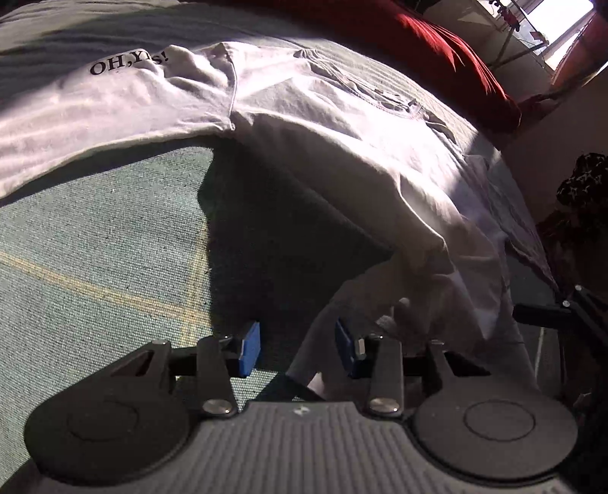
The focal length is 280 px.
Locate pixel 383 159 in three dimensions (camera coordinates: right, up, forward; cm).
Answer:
(5.7, 6.5, 18.1)

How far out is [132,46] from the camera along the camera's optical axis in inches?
8.31

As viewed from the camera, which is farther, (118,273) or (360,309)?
(360,309)

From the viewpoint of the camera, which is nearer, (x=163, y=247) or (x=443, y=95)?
(x=163, y=247)

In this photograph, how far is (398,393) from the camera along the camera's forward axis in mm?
64

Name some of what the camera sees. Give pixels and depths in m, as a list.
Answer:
- green blanket (95, 236): 0.133 m
- white T-shirt (342, 125): 0.240 m

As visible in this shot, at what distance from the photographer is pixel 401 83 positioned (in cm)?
44.2

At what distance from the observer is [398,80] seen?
444 millimetres

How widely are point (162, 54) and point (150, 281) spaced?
24.6 cm

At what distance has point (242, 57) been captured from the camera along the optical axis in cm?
25.7

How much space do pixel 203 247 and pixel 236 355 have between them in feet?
0.277

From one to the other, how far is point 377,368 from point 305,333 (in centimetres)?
9.1

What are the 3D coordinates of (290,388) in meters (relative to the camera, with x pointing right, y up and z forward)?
(-0.006, -0.075, 0.147)

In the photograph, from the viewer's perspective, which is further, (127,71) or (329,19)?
(329,19)

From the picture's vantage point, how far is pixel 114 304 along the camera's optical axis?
0.409ft

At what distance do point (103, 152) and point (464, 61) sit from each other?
0.860 meters

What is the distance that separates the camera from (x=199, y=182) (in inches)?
6.95

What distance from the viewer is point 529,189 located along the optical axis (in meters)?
1.276
